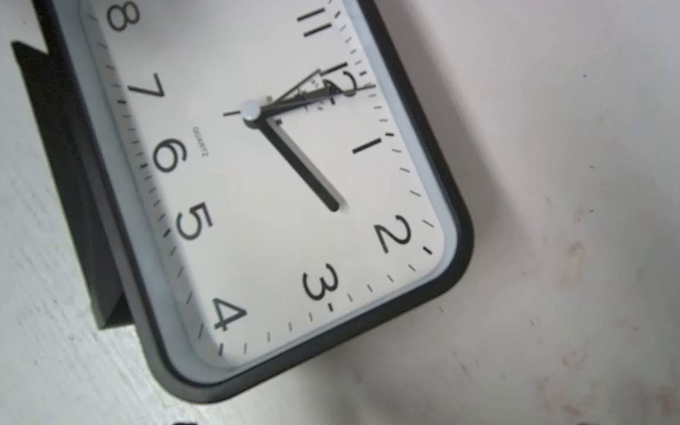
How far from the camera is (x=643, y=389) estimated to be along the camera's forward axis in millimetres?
136

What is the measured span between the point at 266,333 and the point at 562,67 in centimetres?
15.4

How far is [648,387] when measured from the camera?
0.136m

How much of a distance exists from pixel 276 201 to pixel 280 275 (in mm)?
22

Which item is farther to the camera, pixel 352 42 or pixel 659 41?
pixel 659 41

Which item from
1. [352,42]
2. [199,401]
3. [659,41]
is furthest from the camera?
[659,41]

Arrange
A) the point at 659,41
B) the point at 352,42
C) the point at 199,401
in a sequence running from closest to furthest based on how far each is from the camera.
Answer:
the point at 199,401, the point at 352,42, the point at 659,41

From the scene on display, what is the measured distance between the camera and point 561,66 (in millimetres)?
161

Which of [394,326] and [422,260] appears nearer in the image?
[422,260]

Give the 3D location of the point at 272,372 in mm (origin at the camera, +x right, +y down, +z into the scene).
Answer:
(-18, 43, 113)

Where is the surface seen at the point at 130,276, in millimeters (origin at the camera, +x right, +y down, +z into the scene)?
(-60, 17, 119)

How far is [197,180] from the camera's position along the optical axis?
0.131 meters

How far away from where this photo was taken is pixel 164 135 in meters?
0.134

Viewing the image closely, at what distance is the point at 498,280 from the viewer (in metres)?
0.147

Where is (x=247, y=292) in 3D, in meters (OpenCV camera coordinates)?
(-0.027, 0.023, 0.123)

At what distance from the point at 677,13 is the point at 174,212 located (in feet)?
0.723

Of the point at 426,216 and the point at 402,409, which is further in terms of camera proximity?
the point at 402,409

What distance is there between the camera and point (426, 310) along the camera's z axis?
0.147 meters

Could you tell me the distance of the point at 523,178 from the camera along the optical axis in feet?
0.503

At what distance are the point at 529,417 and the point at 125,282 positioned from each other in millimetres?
143

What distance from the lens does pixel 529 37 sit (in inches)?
6.45

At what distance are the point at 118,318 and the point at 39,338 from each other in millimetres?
53

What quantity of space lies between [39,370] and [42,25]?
0.366 feet
